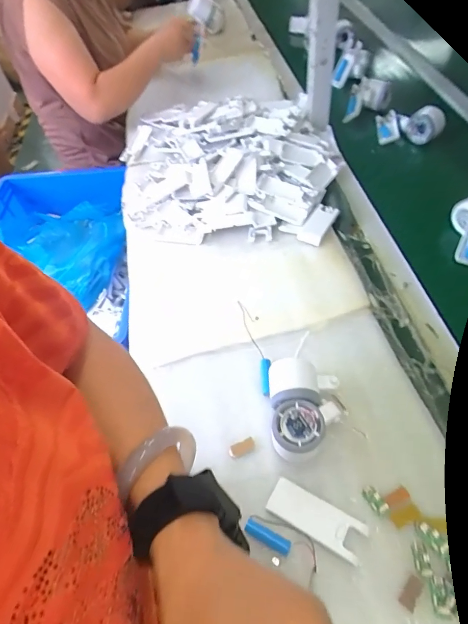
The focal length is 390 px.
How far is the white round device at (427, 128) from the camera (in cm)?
87.6
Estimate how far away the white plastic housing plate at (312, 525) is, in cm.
40.9
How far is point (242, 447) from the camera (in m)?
0.466
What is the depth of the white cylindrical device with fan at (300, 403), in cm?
46.8
